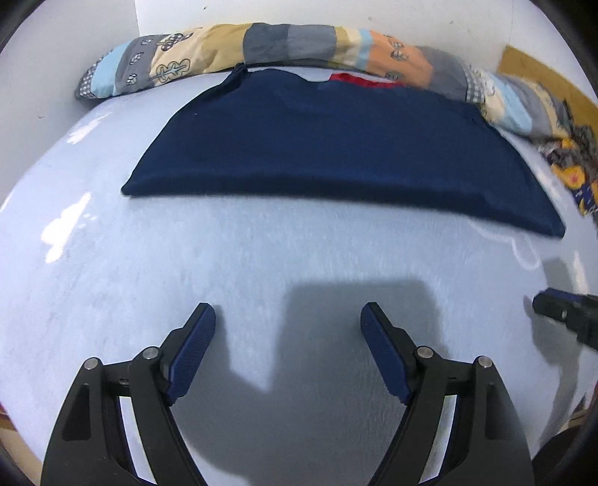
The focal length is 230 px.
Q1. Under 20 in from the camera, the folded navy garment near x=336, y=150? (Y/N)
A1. Y

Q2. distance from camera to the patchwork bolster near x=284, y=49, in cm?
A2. Maybe 39.6 cm.

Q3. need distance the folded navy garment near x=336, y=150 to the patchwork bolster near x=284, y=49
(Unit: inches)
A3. Roughly 17.3 in in a straight line.

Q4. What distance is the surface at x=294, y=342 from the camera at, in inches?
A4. Looks like 4.8 in.

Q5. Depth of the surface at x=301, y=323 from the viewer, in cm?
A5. About 12.9 cm.

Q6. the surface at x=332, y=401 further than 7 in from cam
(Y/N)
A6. N

